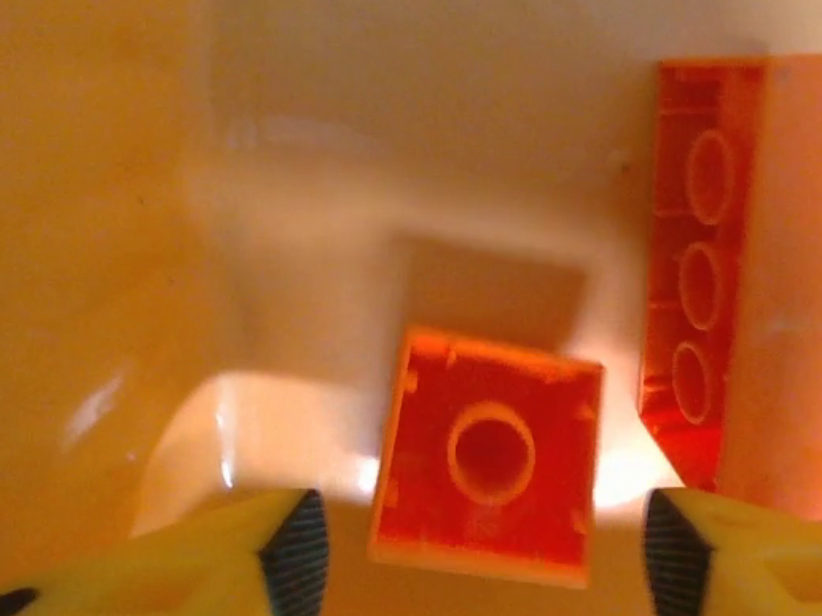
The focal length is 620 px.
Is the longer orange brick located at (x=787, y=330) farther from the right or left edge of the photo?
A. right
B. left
B
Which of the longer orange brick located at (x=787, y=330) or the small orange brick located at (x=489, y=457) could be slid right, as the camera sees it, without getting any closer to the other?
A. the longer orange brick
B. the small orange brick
A
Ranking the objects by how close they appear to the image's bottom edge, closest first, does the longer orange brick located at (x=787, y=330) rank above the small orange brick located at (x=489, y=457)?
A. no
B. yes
A
